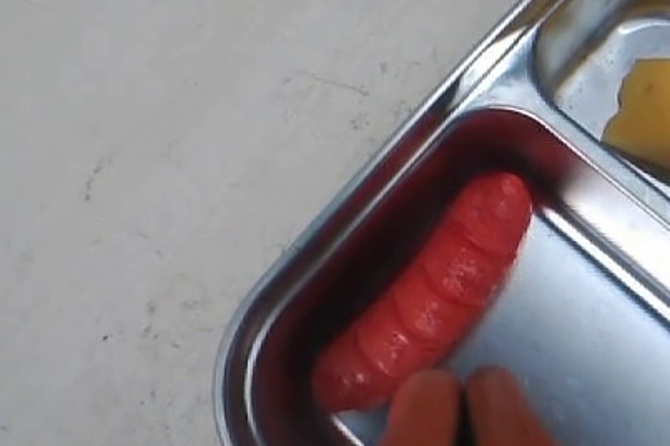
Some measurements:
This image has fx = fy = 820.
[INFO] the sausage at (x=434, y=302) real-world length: 0.093 m.
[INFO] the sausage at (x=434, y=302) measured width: 0.028 m.
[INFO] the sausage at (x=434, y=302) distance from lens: 0.251 m.
